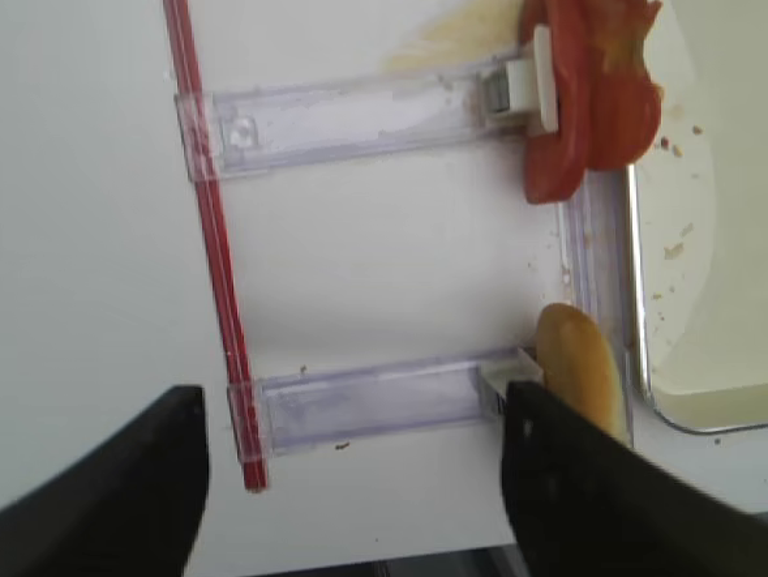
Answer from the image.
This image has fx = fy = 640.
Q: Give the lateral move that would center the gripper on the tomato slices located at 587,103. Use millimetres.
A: Right by 90 mm.
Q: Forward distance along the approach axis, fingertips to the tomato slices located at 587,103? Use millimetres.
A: 148 mm.
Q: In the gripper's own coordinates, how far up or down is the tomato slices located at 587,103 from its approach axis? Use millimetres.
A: Up by 44 mm.
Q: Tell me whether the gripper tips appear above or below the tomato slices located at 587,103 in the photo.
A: Below.
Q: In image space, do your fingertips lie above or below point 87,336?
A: Below.
